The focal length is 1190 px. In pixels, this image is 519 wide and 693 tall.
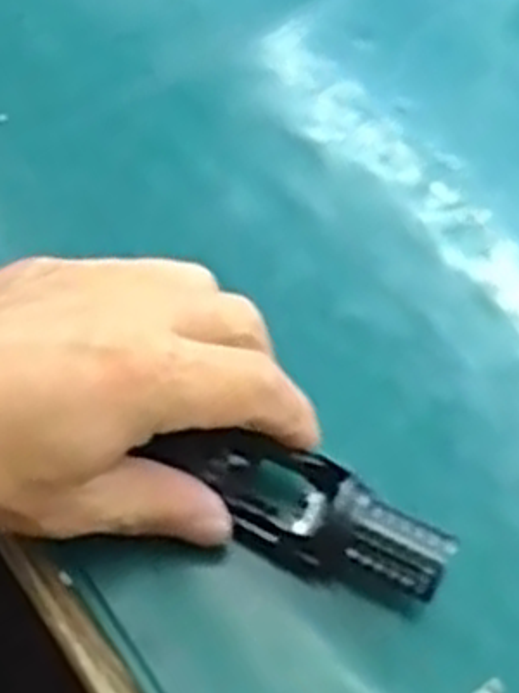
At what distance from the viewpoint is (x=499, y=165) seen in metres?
0.474

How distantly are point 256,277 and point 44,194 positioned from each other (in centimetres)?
9.0

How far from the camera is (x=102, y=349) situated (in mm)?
332

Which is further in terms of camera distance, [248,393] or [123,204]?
[123,204]

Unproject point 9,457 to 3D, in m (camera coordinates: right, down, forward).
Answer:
(-0.068, 0.030, 0.324)

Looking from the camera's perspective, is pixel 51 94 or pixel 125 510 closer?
pixel 125 510

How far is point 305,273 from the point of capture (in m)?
0.444

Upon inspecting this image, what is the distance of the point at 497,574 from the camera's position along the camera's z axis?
0.406 metres

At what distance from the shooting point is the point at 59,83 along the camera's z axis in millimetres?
480

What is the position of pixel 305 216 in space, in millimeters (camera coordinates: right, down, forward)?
(17, -50, 454)

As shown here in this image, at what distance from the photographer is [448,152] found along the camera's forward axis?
1.563 feet

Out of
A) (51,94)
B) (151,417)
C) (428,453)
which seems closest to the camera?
(151,417)

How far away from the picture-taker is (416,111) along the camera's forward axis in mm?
486

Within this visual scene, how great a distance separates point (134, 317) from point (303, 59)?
19.5cm

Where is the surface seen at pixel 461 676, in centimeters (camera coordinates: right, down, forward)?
(6.3, 10.4, 39.1)

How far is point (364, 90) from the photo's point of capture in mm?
491

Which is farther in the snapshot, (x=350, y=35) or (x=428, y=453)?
(x=350, y=35)

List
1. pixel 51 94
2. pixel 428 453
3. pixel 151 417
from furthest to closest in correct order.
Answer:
1. pixel 51 94
2. pixel 428 453
3. pixel 151 417

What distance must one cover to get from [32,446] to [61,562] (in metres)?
0.078

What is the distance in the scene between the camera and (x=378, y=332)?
1.430 feet

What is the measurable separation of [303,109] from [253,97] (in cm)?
2.1

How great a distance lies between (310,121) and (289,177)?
31mm

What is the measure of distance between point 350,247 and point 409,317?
35mm
